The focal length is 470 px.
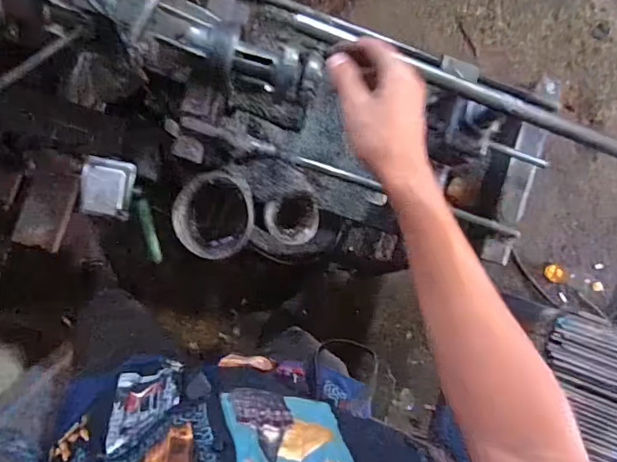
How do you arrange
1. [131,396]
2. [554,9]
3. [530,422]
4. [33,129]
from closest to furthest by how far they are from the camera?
[530,422]
[131,396]
[33,129]
[554,9]

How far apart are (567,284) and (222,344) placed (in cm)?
107.6

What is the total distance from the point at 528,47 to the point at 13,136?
147.3cm

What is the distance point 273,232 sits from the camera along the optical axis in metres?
0.72

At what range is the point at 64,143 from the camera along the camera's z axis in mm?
1066

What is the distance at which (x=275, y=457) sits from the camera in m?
0.35

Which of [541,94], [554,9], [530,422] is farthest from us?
[554,9]

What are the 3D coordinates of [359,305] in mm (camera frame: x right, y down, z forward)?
(147, 215, 1387)

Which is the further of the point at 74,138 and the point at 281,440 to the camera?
the point at 74,138

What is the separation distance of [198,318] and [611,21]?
1602 mm

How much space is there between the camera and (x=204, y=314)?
4.524ft

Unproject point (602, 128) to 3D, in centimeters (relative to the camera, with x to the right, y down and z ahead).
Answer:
(92.0, -32.2, 150.1)

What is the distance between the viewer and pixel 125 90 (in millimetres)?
689

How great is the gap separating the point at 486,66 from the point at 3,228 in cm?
149.6

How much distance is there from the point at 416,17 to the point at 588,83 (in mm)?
598

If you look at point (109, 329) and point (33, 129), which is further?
point (109, 329)

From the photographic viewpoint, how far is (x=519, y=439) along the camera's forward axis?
13.61 inches

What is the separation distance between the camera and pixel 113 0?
54.6 centimetres

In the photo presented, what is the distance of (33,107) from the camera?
3.317 ft

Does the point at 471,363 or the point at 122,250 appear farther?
the point at 122,250

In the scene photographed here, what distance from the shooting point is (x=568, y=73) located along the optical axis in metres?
1.49

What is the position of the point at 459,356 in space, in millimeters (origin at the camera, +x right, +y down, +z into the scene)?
(118, 99, 379)

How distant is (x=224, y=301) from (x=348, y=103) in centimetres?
109.2
